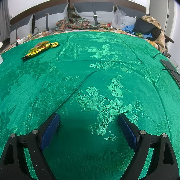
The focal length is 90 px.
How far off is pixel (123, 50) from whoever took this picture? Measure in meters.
~0.264 m

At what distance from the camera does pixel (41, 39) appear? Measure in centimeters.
~39.4 cm

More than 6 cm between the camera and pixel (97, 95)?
yes

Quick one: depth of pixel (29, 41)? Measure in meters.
~0.422 m

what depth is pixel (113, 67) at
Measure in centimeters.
~19.4 cm

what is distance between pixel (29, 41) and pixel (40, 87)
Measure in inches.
~21.6 in

